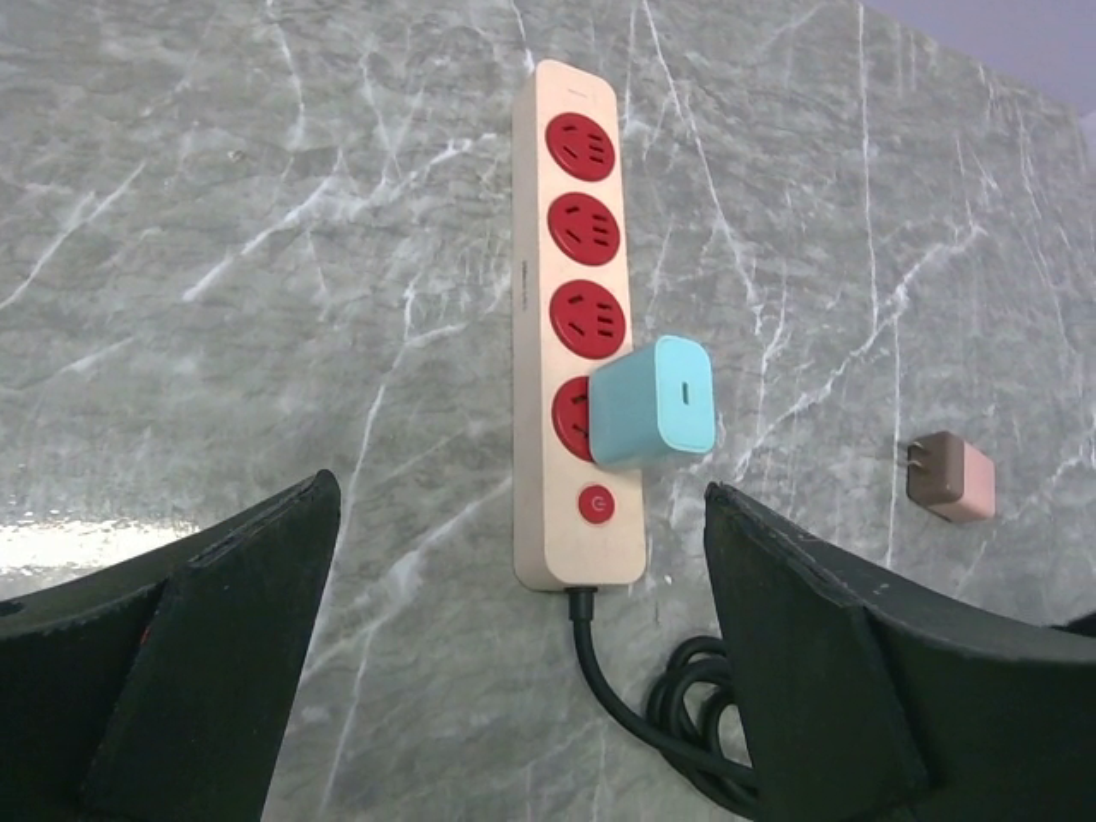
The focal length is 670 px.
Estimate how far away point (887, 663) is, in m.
0.069
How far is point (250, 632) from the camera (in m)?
0.106
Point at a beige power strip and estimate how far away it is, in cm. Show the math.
Location: (581, 327)
Edges: (514, 325), (629, 324)
Span in pixels = √((629 − 514)² + (325 − 324)²) = 115 px
Actual span ≈ 5.0 cm
Distance from the camera = focal length × actual span ÷ span in pixels = 670 × 5.0 ÷ 115 = 29.1 cm
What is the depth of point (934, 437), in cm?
39.2
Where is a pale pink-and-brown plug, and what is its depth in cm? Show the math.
Location: (951, 478)
Edges: (906, 477), (995, 477)
Span in pixels = 995 − 906 = 89 px
Actual span ≈ 5.3 cm
Distance from the camera = focal length × actual span ÷ span in pixels = 670 × 5.3 ÷ 89 = 39.9 cm
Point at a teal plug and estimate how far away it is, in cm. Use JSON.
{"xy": [651, 403], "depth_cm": 23.6}
